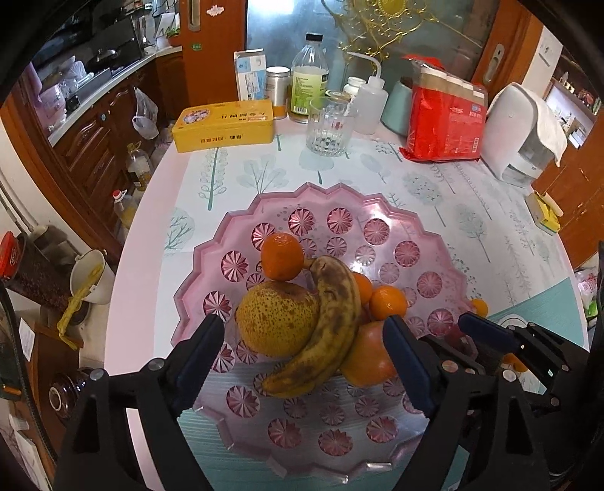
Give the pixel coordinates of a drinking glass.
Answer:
(330,128)

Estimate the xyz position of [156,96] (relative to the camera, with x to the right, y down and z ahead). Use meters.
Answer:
(-1.092, -1.216, 1.192)

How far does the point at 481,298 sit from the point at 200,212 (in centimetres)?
43.4

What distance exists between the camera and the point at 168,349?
0.21 meters

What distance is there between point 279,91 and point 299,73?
0.06 meters

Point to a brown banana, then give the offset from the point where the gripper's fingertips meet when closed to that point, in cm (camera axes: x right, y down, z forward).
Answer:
(332, 325), offset (2.4, 1.7, 3.6)

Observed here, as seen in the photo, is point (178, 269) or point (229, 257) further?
point (178, 269)

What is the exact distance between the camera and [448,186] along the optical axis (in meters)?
0.39

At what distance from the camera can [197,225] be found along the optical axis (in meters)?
0.28

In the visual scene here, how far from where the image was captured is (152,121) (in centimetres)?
114.3

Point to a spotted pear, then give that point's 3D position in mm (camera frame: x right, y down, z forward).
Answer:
(276, 317), at (-18, 45, 168)

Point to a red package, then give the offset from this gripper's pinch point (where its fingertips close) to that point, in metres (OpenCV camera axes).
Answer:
(446,125), offset (0.289, -0.295, 0.210)

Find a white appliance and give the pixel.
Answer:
(521,136)

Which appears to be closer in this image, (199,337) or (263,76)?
(199,337)

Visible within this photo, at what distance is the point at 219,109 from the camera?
358mm

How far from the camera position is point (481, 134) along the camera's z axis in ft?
1.30

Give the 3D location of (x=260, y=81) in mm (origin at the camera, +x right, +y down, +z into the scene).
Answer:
(-85, -372, 388)

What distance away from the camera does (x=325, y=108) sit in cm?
40.2

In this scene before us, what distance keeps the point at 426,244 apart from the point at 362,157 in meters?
0.24

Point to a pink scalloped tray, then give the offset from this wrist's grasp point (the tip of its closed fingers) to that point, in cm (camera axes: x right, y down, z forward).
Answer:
[340,223], offset (4.4, -7.2, 12.5)

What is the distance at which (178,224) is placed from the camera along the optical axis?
283mm

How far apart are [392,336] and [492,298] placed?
31.9 centimetres

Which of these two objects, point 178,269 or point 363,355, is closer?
point 363,355
